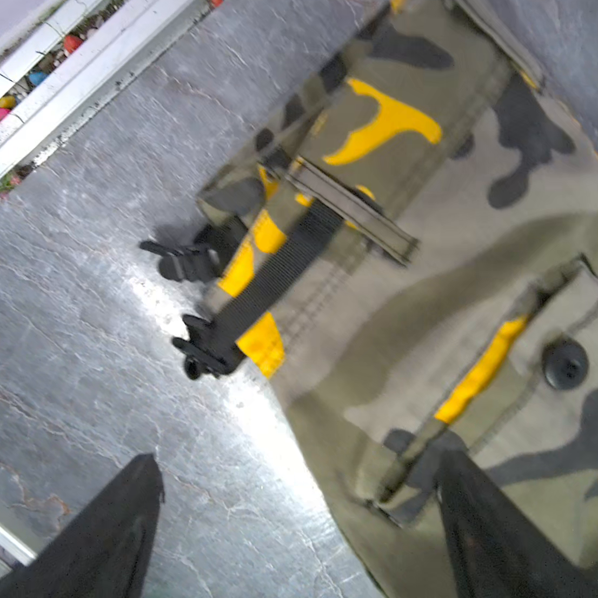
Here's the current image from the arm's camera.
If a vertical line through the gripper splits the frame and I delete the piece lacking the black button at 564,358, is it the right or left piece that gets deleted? Left
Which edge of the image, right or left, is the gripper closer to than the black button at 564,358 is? Left
